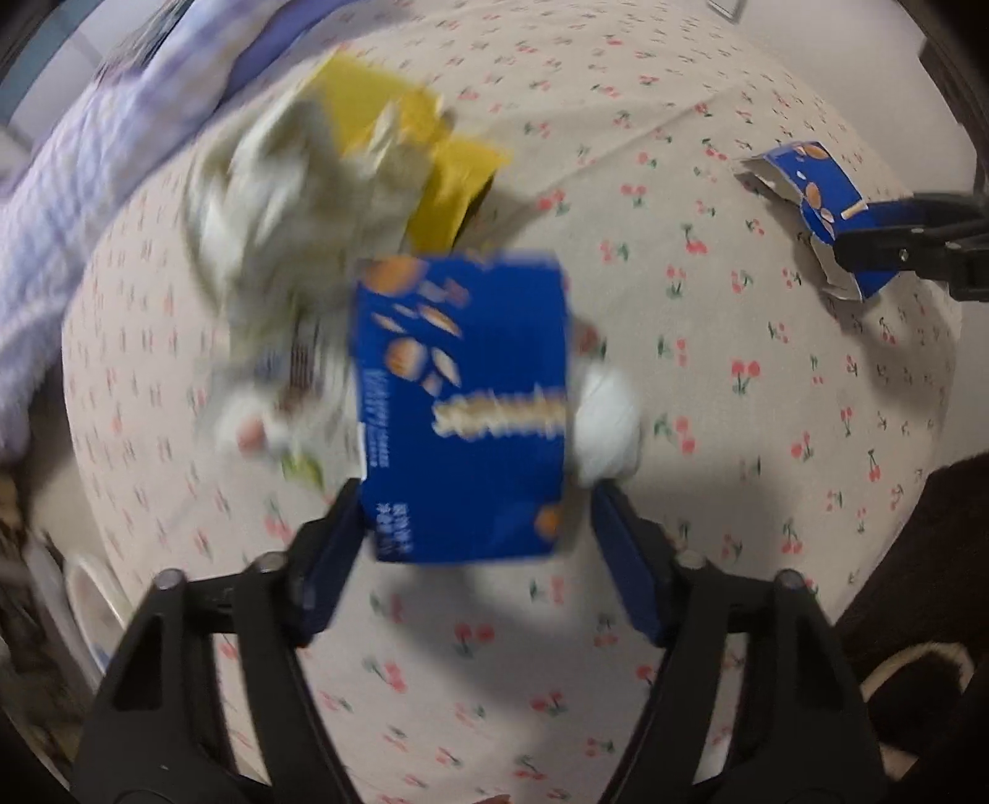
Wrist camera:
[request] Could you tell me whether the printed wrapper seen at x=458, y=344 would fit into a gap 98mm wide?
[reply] yes
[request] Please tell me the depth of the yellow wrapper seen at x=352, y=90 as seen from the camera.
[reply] 118mm
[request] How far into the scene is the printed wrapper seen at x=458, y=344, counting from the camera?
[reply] 107mm
